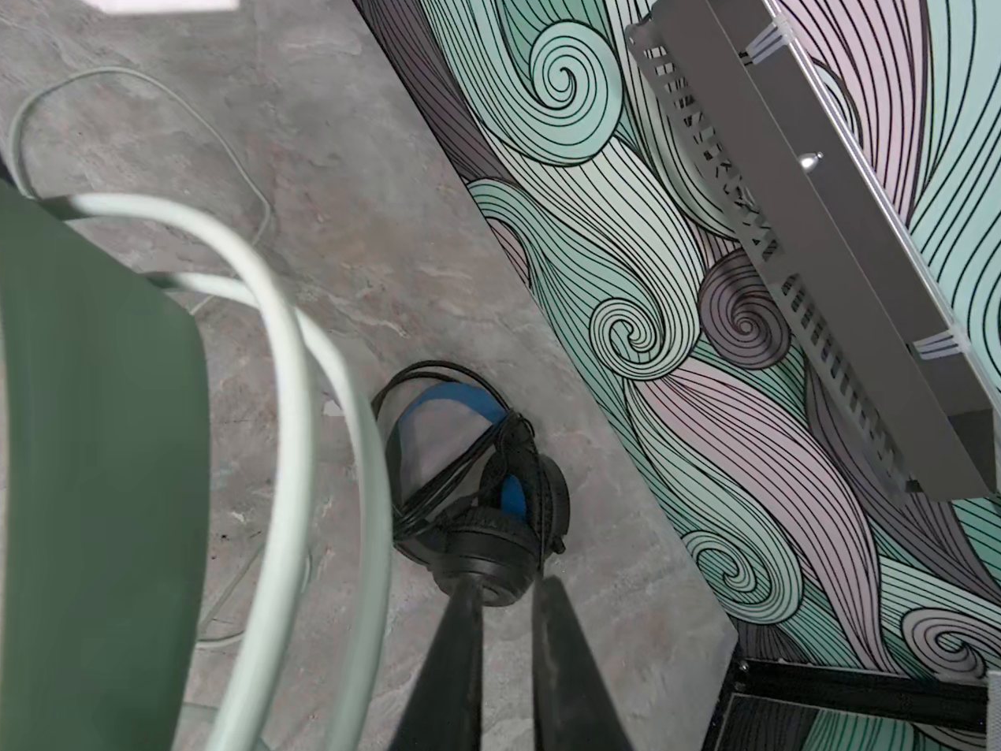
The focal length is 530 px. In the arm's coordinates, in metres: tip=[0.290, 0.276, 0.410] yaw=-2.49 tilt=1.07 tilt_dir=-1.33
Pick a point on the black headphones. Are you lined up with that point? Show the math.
Black headphones: at (466, 540)
Going straight down, the gripper lands at: (164, 596)
Gap right in the image: about 0.206 m
Gap up in the image: about 0.039 m
Image right, in the arm's axes = (cos(yaw), sin(yaw)) = (cos(-2.49), sin(-2.49)) = (-0.795, -0.606)
Image up, in the arm's axes = (-sin(yaw), cos(yaw)) = (0.606, -0.795)
Move = gap right * image right + gap up * image up = 0.206 * (-0.795, -0.606) + 0.039 * (0.606, -0.795) = (-0.140, -0.156) m
Target = tip + move = (0.290, 0.276) + (-0.140, -0.156) = (0.150, 0.120) m
Length of the move = sqrt((-0.140)^2 + (-0.156)^2) = 0.210 m
Lined up (within 0.02 m)? 0.210 >= 0.02, so no
